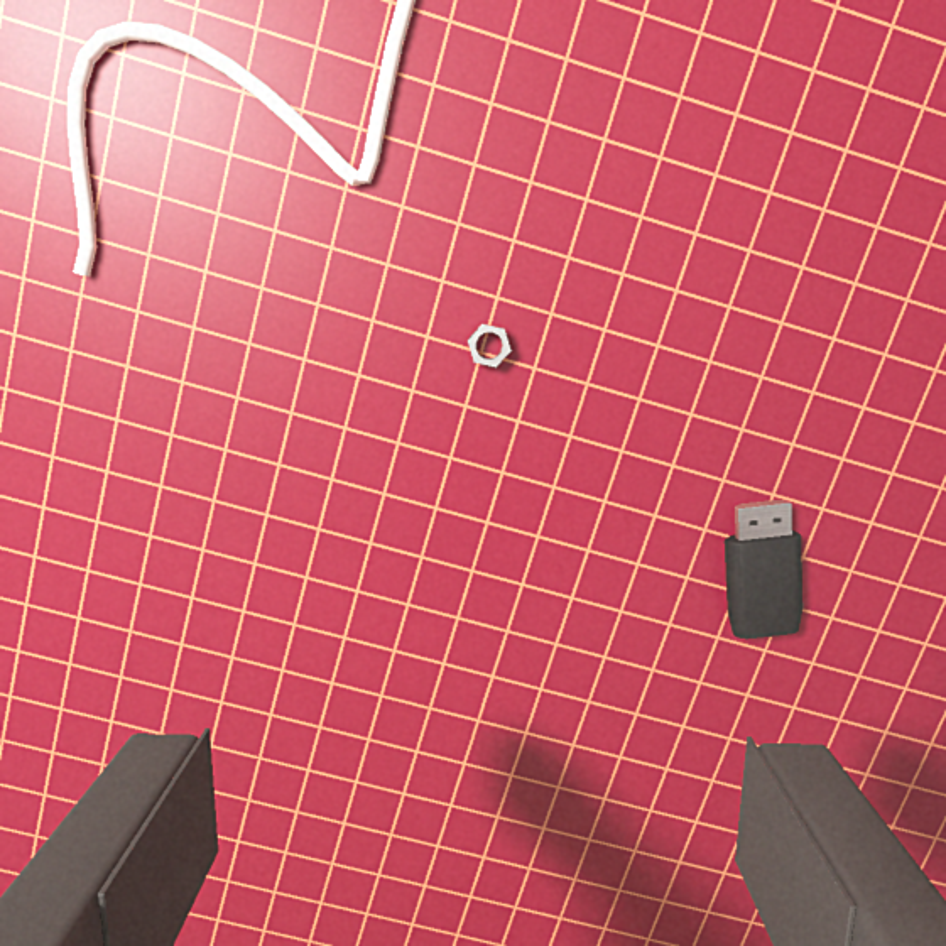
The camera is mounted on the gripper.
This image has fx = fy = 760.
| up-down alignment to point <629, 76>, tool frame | 126 mm up |
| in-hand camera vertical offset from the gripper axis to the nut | 61 mm up |
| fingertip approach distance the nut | 91 mm |
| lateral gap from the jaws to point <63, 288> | 105 mm left |
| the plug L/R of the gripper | right |
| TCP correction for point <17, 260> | 116 mm left / 84 mm up |
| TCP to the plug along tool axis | 90 mm |
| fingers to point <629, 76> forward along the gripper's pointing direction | 97 mm |
